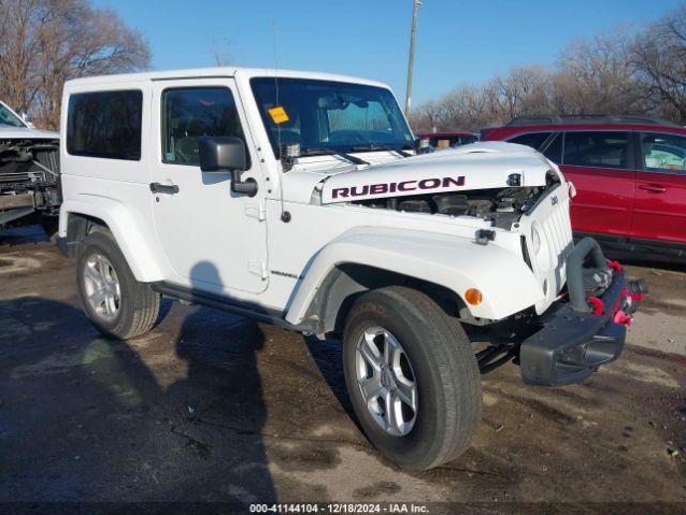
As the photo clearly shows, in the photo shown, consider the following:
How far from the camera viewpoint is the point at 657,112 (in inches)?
1231

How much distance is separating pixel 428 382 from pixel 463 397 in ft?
0.59

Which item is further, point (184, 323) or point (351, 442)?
point (184, 323)

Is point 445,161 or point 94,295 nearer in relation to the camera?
point 445,161

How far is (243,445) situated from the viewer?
135 inches

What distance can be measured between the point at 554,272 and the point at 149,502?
2410 millimetres

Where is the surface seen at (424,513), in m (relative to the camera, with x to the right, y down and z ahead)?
(0.38, 1.21, 2.82)

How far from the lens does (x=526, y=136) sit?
299 inches

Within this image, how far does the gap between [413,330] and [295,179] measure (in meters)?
1.23

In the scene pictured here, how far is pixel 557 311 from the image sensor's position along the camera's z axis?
10.1ft

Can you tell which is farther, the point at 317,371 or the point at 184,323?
the point at 184,323

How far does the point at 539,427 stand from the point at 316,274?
5.40ft

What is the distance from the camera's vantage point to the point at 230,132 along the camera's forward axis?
3.86 m

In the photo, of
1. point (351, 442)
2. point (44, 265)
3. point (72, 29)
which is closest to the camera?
point (351, 442)

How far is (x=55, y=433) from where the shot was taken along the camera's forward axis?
3601 millimetres

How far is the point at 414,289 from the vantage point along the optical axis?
10.2 ft

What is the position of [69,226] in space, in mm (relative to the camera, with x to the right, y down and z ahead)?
(-2393, -273, 5223)

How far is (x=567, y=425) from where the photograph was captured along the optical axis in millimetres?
3620

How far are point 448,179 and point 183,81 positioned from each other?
6.82 ft

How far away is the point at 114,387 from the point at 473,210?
2768 mm

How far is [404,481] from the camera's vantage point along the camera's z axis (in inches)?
121

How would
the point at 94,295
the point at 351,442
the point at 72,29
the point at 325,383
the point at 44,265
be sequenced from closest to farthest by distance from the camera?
the point at 351,442, the point at 325,383, the point at 94,295, the point at 44,265, the point at 72,29

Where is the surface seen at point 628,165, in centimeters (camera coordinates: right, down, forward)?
(329, -107, 689)
